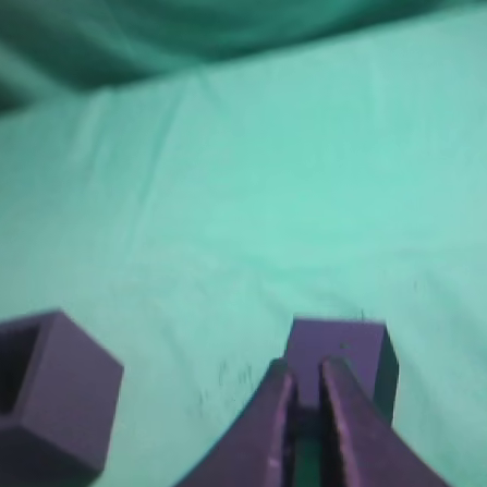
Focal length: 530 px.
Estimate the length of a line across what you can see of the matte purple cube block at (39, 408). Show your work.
Real size ≈ 10.6 cm
Endpoints: (39, 315), (39, 483)
Size in the image = 483 − 315 = 168 px
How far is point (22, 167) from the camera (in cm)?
59.2
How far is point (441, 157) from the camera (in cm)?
42.2
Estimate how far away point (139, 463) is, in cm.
33.1
